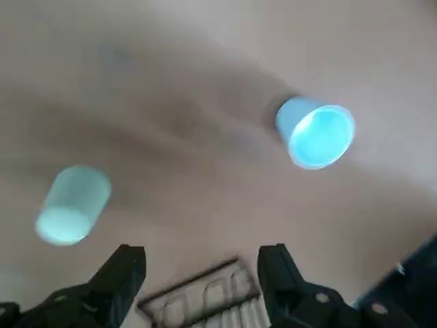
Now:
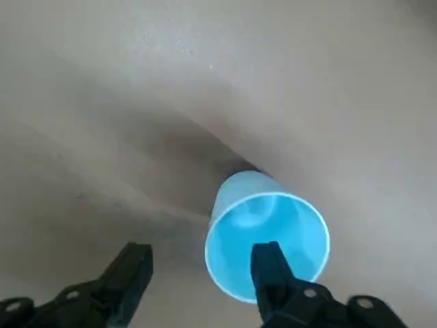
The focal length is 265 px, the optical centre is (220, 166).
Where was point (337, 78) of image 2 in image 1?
[355, 30]
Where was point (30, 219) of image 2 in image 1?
[163, 144]
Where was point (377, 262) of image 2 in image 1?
[373, 149]
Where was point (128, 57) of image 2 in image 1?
[224, 30]
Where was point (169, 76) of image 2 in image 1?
[250, 41]
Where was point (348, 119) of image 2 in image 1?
[361, 58]
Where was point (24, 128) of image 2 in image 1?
[160, 86]
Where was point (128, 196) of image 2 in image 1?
[224, 123]
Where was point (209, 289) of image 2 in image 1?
[271, 177]
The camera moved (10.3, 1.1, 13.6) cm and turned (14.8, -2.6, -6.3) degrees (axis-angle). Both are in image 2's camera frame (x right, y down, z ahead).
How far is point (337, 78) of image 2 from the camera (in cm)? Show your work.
Same point in image 1: (355, 30)
Lens distortion: small
With the camera's turn undone = (355, 30) rotated by (-14.8, 2.6, 6.3) degrees = (368, 120)
Shift in y = 120 - 78 = 42 px
Pixels from centre = 120 - 166 = -46 px
Depth = (focal length · move down - pixels from centre · move ahead) / shift = (265 · 1.1 - (-46) · 13.6) / 42 = (291.5 - (-625.6)) / 42 = 917.1 / 42 = 21.8 cm
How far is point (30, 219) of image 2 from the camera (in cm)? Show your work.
Same point in image 1: (163, 144)
Lens distortion: small
With the camera's turn undone = (163, 144) rotated by (-14.8, 2.6, 6.3) degrees = (174, 207)
Shift in x = 174 - 30 = 144 px
Pixels from centre = 174 - 220 = -46 px
Depth = (focal length · move right - pixels from centre · move ahead) / shift = (265 · 10.3 - (-46) · 13.6) / 144 = (2729.5 - (-625.6)) / 144 = 3355.1 / 144 = 23.3 cm
